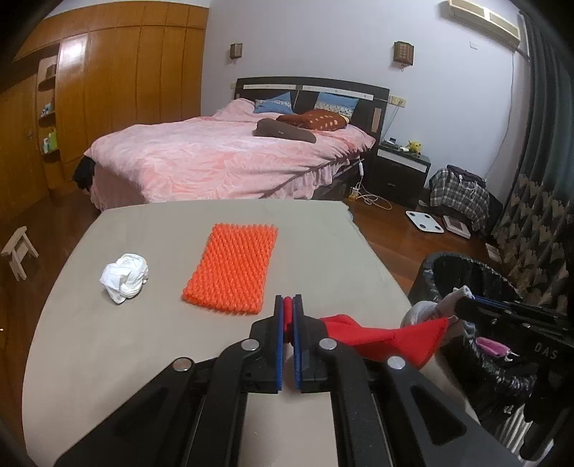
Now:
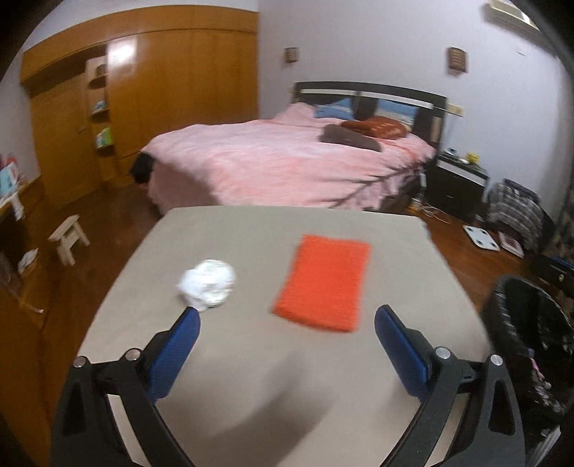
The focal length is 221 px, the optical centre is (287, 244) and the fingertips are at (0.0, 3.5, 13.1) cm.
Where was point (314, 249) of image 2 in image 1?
[223, 237]
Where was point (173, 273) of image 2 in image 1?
[99, 270]
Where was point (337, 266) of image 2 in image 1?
[245, 251]
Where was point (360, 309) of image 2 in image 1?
[265, 290]
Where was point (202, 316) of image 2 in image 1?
[119, 308]
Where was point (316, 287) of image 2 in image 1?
[222, 273]
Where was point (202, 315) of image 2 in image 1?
[120, 306]
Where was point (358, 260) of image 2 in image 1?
[265, 244]
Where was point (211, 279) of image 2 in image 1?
[127, 271]
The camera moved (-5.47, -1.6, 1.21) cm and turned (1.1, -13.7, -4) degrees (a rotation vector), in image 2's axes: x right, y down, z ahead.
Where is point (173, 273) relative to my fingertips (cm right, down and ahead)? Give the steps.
Same point in image 1: (99, 270)
Lens distortion: large, but it mostly cancels out here
Corrected for the turn = (99, 270) rotated by (-1.1, 13.7, 4) degrees = (174, 261)
Parallax in y = 261 − 273 = -12 px
Pixels from centre = 261 − 244 = 17 px
Depth = (focal length × move down − pixels from centre × move ahead) ÷ parallax = (221 × (-1.6) − 17 × 1.21) ÷ (-12) = (-353.6 − 20.57) ÷ (-12) = -374.17 ÷ (-12) = 31.2 cm
Right of the camera ≈ -18.0 cm
Down from the camera ≈ 4.5 cm
From the fingertips = (right, down, depth) − fingertips = (-18.0, 4.5, 31.2) − (0.0, 3.5, 13.1) = (-18.0, 1.0, 18.1) cm
Between the fingers? no
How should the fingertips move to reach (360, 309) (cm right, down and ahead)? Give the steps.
Same point in image 1: (265, 290)
Lens distortion: too large to triangulate
Depth by eye ≈ 25.8 cm
Right of the camera ≈ 9.2 cm
Down from the camera ≈ 8.1 cm
From the fingertips = (right, down, depth) − fingertips = (9.2, 8.1, 25.8) − (0.0, 3.5, 13.1) = (9.2, 4.6, 12.7) cm
Between the fingers? no
